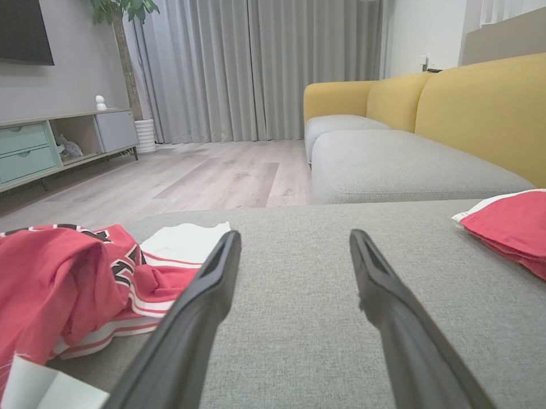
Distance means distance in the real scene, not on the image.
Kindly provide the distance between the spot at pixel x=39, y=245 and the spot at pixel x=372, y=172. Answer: roughly 70.1 cm
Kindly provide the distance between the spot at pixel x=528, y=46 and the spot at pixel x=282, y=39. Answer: roughly 277.5 cm
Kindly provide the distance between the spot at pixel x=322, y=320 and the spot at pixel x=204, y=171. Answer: roughly 219.7 cm
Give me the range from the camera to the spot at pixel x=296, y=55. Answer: I'd estimate 341.8 cm.
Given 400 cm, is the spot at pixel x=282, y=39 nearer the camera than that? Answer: Yep.
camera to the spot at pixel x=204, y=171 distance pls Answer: Approximately 231.9 cm.
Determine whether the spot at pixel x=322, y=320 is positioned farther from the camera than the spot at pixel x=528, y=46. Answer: Nope.
